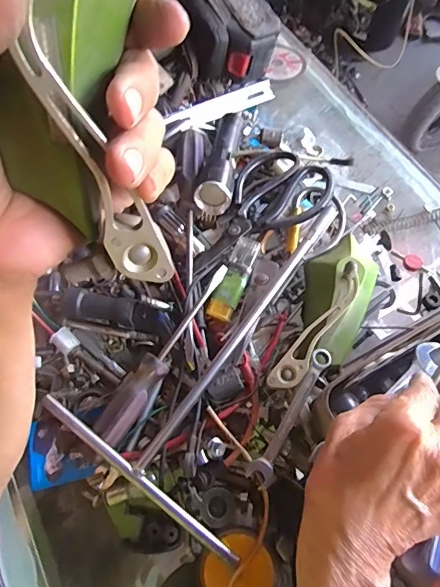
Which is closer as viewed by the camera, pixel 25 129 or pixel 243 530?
pixel 25 129

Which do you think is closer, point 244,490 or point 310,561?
point 310,561

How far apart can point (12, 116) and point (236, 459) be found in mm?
288

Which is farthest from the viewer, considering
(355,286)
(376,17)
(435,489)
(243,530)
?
(376,17)

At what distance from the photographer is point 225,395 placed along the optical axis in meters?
0.35

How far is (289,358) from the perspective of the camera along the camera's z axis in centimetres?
34.6

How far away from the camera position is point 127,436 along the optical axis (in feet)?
1.13

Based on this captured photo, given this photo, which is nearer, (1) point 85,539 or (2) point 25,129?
(2) point 25,129

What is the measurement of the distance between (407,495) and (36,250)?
0.23 m

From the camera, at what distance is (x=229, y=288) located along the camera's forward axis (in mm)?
385

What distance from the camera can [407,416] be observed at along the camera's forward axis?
0.785ft

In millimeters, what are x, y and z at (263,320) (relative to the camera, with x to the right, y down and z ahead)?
(39, 24, 384)

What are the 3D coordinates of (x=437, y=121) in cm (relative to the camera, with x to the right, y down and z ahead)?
(84.2, -66.6, 164.1)

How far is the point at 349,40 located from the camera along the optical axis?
1.95 metres

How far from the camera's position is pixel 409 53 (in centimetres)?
209.7

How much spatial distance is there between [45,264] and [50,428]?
235 mm

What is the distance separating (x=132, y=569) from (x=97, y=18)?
35.6 centimetres

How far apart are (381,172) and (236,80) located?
214 mm

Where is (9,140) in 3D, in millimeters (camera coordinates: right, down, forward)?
(-82, -59, 162)

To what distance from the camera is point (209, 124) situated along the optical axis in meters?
0.49

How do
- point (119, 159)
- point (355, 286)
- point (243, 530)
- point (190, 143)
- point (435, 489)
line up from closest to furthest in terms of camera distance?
1. point (119, 159)
2. point (435, 489)
3. point (243, 530)
4. point (355, 286)
5. point (190, 143)

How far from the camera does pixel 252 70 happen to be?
1.687 ft

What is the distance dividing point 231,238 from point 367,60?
2016 mm
